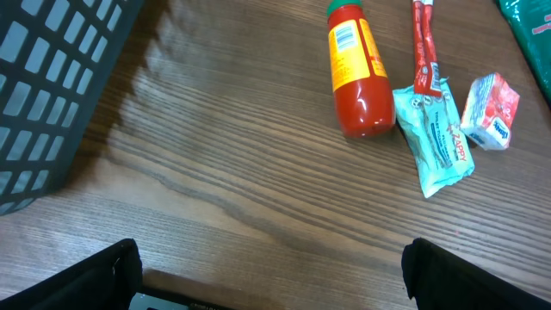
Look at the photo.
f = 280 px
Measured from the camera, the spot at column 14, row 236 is 12.6 inches away.
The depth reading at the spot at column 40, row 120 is 9.4 inches.
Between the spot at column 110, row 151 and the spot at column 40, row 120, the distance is 3.7 inches.
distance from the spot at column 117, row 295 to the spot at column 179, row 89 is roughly 11.4 inches
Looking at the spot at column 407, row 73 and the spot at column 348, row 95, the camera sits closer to the spot at column 348, row 95.
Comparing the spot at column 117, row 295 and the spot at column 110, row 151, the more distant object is the spot at column 110, row 151.
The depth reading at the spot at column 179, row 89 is 13.2 inches.
